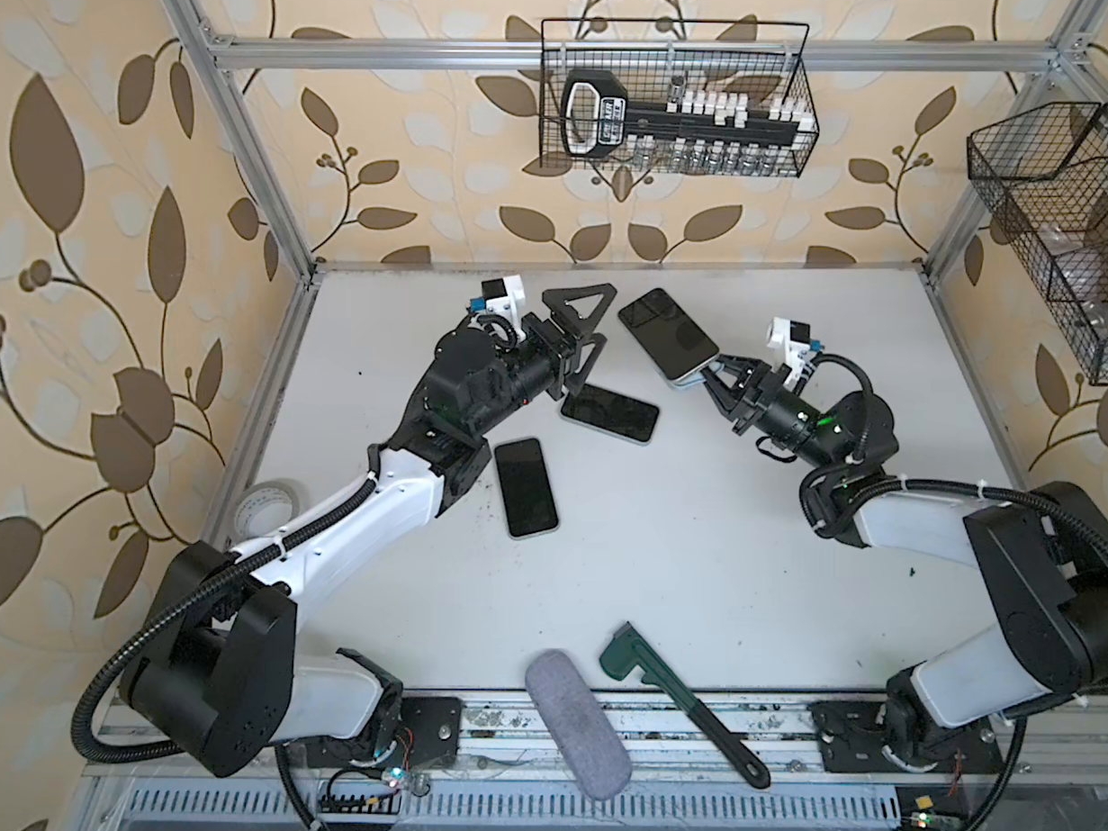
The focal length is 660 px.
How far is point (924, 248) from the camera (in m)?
1.234
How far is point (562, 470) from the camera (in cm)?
97.4
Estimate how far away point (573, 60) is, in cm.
92.2
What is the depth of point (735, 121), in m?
0.835
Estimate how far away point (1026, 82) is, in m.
0.972
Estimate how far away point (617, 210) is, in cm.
116.7
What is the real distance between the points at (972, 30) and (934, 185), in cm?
26.4
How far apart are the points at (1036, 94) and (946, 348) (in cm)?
40.5
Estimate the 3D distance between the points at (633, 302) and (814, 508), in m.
0.325
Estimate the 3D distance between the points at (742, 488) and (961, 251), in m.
0.648
